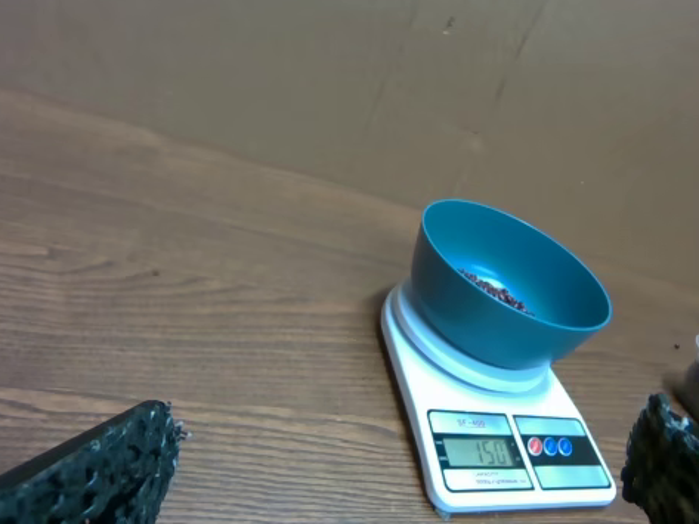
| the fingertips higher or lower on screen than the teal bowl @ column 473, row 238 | lower |
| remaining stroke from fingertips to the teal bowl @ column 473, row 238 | 350 millimetres |
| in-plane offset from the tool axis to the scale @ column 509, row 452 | 66 millimetres to the right / 187 millimetres down |
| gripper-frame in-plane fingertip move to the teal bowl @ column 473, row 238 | 59 millimetres to the right / 111 millimetres down |
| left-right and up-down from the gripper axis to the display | 39 millimetres to the right / 175 millimetres down |
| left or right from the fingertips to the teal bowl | right |
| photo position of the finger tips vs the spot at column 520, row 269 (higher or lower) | lower |
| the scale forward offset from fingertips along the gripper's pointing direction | 162 millimetres |
